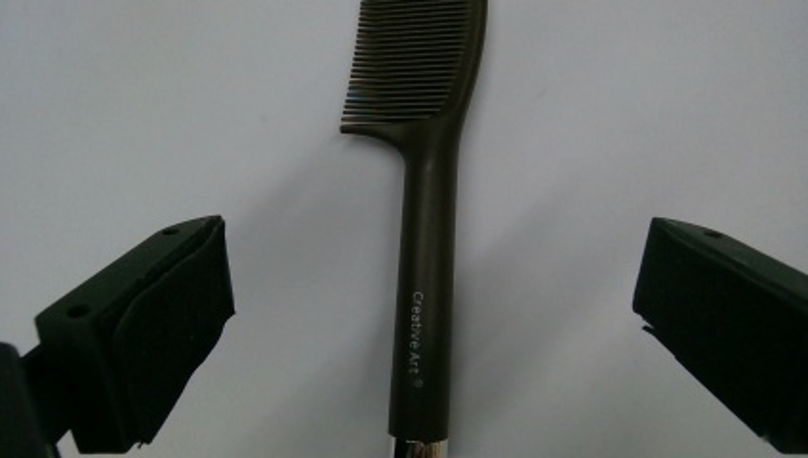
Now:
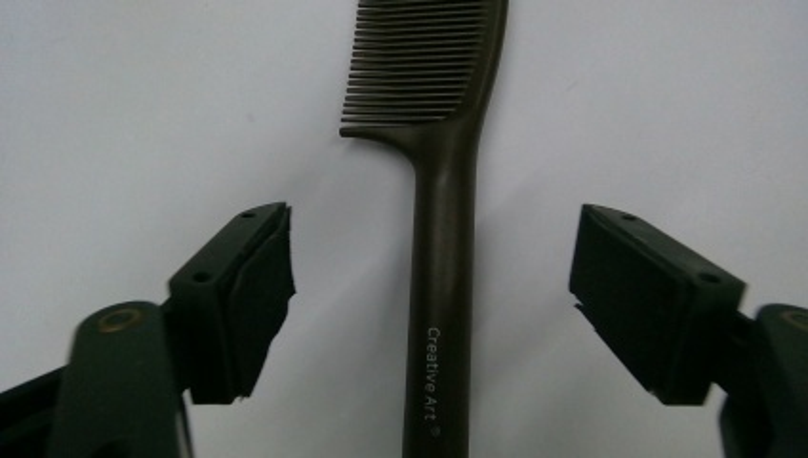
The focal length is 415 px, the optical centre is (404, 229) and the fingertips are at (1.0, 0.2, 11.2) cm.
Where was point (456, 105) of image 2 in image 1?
[443, 101]
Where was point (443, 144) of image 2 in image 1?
[429, 138]
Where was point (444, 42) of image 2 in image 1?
[433, 46]
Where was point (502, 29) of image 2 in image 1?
[483, 28]
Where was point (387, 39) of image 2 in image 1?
[383, 38]
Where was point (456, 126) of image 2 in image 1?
[441, 122]
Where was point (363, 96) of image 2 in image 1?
[360, 94]
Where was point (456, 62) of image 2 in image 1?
[443, 59]
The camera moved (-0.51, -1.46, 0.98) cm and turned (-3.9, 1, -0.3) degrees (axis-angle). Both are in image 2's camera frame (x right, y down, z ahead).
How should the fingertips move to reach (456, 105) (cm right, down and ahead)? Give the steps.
Match in image 1: (443, 101)
Lens distortion: small
Without the rotation = (443, 101) rotated by (3.9, -1, 0.3) degrees = (437, 70)
Parallax in y = 70 − 105 = -35 px
Pixels from centre = 70 − 229 = -159 px
Depth = (focal length × move down − pixels from centre × move ahead) / parallax = (415 × (-1.46) − (-159) × 0.98) / (-35) = (-605.9 − (-155.82)) / (-35) = -450.08 / (-35) = 12.9 cm
Right of the camera = (x − centre x) × depth / focal length = (456 − 404) × 12.9 / 415 = 1.6 cm
Down from the camera = (y − centre y) × depth / focal length = (105 − 229) × 12.9 / 415 = -3.9 cm
From the fingertips = (right, down, depth) − fingertips = (1.6, -3.9, 12.9) − (1.0, 0.2, 11.2) = (0.6, -4.1, 1.7) cm
Would closing now pinch that exact spot? no
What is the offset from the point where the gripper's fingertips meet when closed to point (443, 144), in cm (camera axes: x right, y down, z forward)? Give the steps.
Match in image 1: (429, 138)
Lens distortion: small
Without the rotation = (429, 138) rotated by (3.9, -1, 0.3) degrees = (423, 108)
Parallax in y = 108 − 144 = -36 px
Pixels from centre = 108 − 229 = -121 px
Depth = (focal length × move down − pixels from centre × move ahead) / parallax = (415 × (-1.46) − (-121) × 0.98) / (-36) = (-605.9 − (-118.58)) / (-36) = -487.32 / (-36) = 13.5 cm
Right of the camera = (x − centre x) × depth / focal length = (443 − 404) × 13.5 / 415 = 1.3 cm
Down from the camera = (y − centre y) × depth / focal length = (144 − 229) × 13.5 / 415 = -2.8 cm
From the fingertips = (right, down, depth) − fingertips = (1.3, -2.8, 13.5) − (1.0, 0.2, 11.2) = (0.3, -3.0, 2.3) cm
Would closing now pinch that exact spot? no
